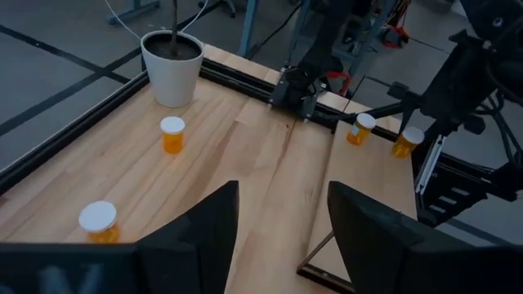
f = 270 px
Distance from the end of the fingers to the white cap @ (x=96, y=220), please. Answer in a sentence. The Euclidean distance from the gripper fingertips to the white cap @ (x=96, y=220) is 35.6 cm.
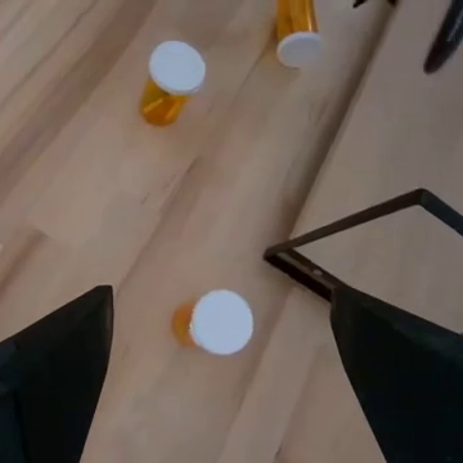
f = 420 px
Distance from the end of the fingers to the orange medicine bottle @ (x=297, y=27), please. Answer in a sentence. The Euclidean distance from the gripper fingertips to the orange medicine bottle @ (x=297, y=27) is 40.2 cm.
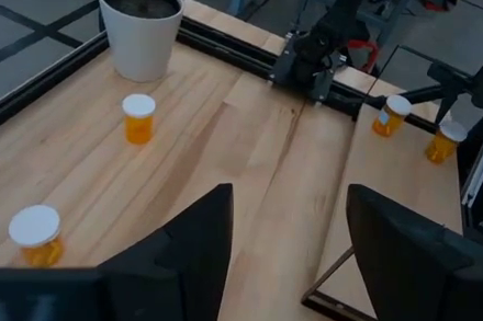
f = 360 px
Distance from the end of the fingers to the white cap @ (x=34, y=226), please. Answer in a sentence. The Euclidean distance from the gripper fingertips to the white cap @ (x=34, y=226) is 35.8 cm.
